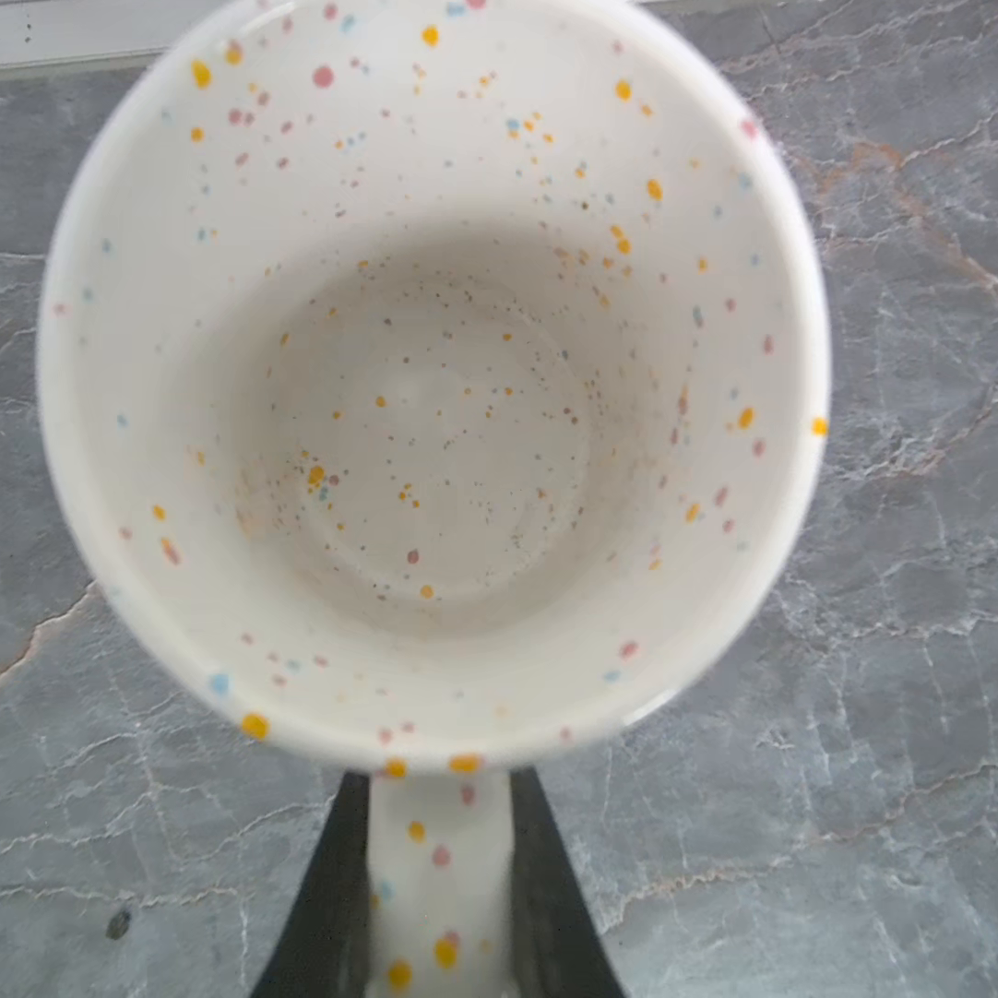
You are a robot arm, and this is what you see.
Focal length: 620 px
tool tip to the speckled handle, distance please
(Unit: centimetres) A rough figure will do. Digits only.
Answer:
3
